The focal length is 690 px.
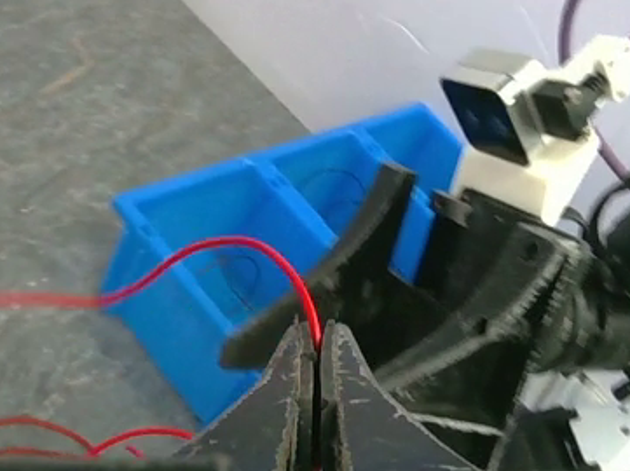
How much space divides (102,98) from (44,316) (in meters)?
0.287

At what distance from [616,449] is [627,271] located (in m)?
0.248

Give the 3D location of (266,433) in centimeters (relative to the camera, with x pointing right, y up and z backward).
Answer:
(-0.6, -2.6, -8.8)

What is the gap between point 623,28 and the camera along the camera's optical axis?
0.686 m

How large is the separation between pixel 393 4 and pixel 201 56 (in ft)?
0.816

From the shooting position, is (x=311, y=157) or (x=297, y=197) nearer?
(x=297, y=197)

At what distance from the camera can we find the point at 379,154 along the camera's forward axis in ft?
2.347

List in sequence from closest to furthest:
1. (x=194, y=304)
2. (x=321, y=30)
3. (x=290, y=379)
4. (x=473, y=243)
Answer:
(x=290, y=379) → (x=473, y=243) → (x=194, y=304) → (x=321, y=30)

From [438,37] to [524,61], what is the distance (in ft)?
1.825

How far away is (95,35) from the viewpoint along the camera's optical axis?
0.798 m

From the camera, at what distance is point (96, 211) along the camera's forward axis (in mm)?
634

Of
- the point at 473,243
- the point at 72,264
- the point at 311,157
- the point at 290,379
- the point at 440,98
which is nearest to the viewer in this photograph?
the point at 290,379

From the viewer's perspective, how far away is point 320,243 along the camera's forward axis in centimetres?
57.7

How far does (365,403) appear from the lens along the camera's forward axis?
0.100m

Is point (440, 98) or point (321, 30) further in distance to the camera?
point (321, 30)

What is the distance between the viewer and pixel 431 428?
24.8 centimetres

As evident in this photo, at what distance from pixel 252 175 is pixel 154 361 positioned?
179 mm

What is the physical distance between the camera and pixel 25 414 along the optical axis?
48.5 cm

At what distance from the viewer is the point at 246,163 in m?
0.599

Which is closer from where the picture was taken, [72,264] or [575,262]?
[575,262]

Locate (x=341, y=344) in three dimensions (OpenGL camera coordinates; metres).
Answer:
(0.005, -0.021, -0.133)

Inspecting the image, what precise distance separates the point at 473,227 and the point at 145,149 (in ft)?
1.647

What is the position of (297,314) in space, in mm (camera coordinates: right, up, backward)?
(-8, -36, -306)
